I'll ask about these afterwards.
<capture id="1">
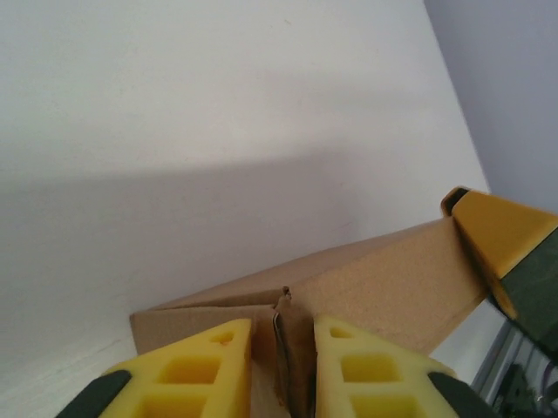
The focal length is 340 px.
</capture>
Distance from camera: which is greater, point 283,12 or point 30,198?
point 283,12
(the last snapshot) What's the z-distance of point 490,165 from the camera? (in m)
0.570
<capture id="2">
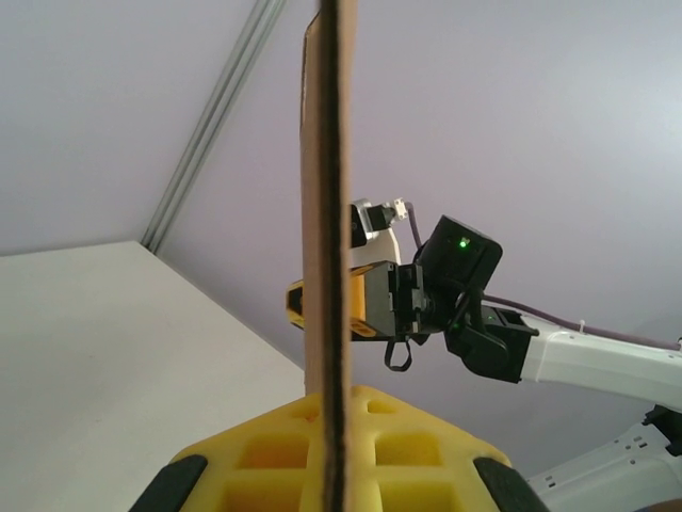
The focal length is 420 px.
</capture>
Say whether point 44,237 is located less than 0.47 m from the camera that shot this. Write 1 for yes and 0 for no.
0
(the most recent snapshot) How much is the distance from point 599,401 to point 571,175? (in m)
0.404
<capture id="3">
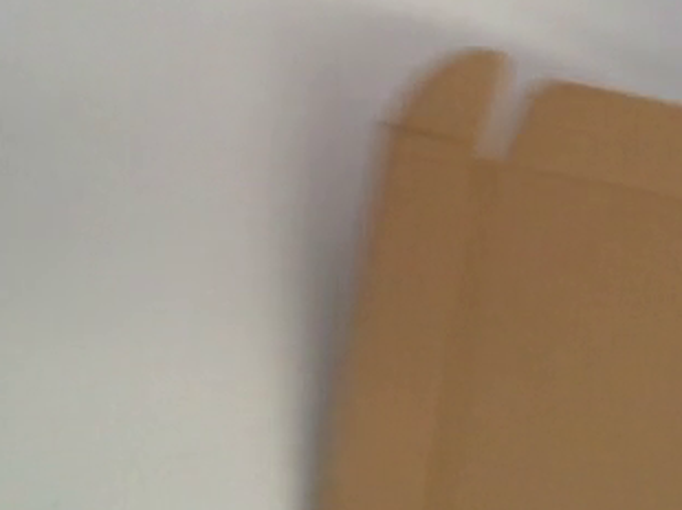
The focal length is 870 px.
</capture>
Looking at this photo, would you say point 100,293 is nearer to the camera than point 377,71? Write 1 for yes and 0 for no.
1
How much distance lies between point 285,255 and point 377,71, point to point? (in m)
0.094
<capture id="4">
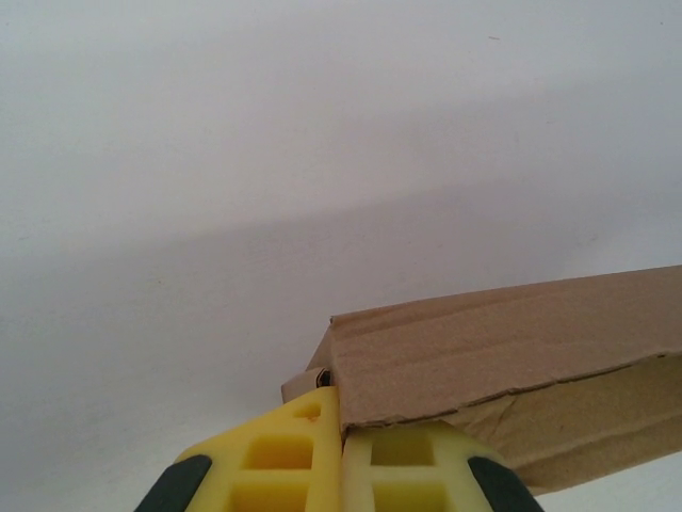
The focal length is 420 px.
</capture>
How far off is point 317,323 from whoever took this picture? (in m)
0.197
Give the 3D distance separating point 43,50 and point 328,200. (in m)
0.164
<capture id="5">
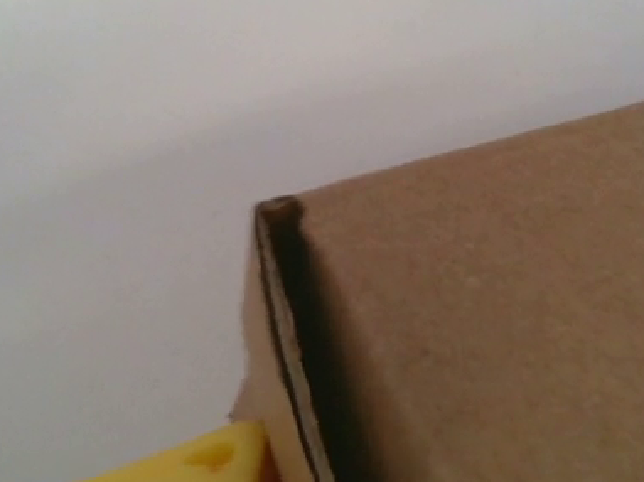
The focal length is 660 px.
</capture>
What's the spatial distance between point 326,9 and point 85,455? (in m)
0.149
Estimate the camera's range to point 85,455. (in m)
0.140
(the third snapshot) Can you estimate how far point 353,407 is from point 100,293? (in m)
0.090
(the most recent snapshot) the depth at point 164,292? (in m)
0.159
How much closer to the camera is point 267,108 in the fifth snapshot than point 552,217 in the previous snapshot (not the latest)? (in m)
0.053
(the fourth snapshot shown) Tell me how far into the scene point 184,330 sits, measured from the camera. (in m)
0.185
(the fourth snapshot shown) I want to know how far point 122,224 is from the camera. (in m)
0.193
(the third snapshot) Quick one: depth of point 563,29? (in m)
0.415
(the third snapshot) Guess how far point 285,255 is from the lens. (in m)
0.300
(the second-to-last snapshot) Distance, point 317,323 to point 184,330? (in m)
0.059
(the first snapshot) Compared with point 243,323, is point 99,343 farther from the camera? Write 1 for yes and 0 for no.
1
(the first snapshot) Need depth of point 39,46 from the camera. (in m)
0.157
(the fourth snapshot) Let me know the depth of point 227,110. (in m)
0.221
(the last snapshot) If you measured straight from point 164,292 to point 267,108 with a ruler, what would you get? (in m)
0.063
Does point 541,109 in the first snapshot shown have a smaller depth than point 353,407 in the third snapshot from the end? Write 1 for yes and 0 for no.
0
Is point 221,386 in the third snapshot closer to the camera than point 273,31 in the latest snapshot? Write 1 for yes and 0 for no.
0
